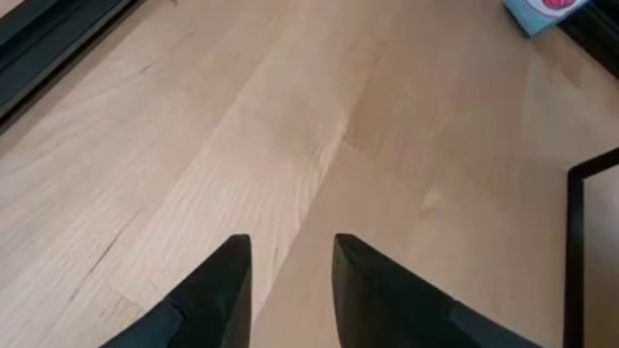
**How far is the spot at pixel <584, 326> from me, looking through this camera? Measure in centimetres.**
Somewhere near 25.4 centimetres.

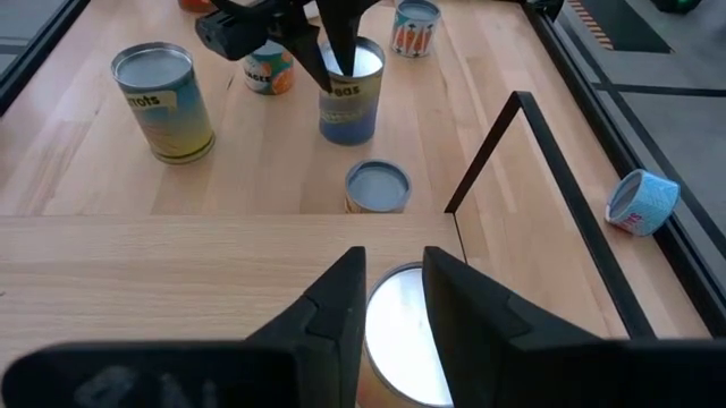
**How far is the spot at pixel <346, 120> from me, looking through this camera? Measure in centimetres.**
Somewhere near 38.8 centimetres.

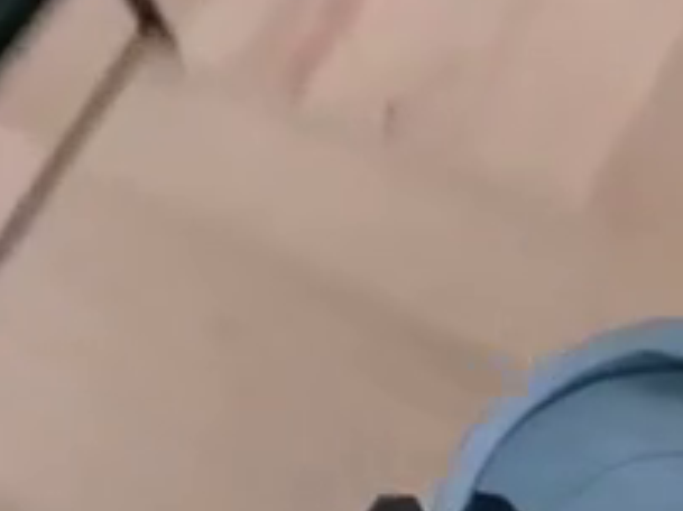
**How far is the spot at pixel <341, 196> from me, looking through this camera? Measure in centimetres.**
Somewhere near 27.8 centimetres.

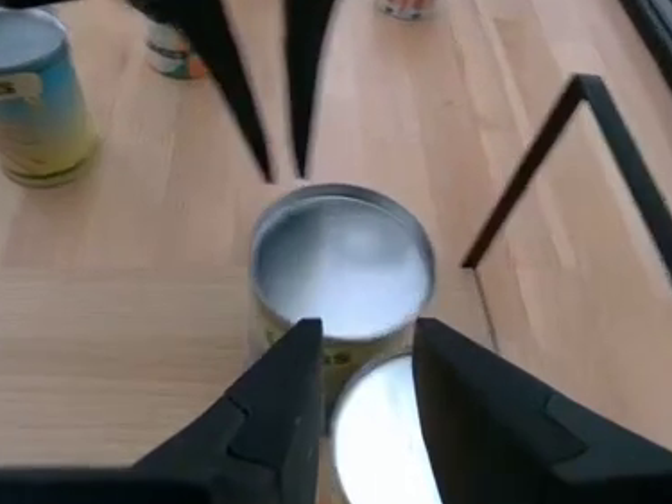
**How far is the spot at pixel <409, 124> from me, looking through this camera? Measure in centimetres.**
Somewhere near 46.0 centimetres.

